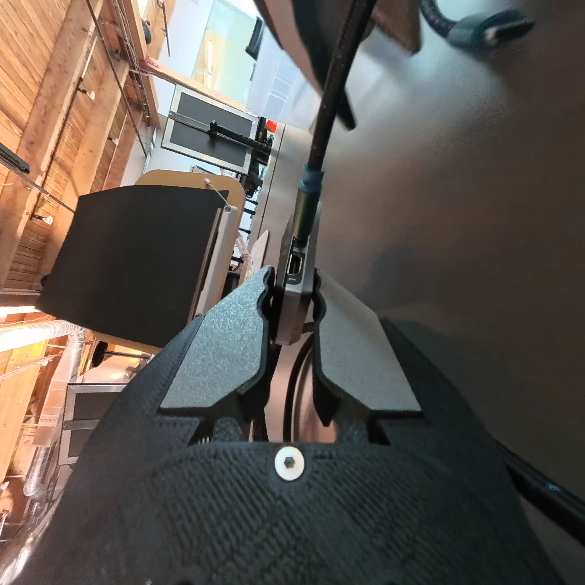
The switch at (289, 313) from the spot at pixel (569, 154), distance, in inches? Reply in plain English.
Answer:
Around 4.3 inches, point to point.
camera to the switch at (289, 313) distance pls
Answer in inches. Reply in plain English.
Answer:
The camera is 4.4 inches from the switch at (289, 313).
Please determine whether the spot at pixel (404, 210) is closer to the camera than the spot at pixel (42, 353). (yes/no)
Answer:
yes
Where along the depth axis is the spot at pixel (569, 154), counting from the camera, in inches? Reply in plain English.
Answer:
It's roughly 3.1 inches from the lens.
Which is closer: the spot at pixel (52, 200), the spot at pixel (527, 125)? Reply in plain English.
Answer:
Closer: the spot at pixel (527, 125)
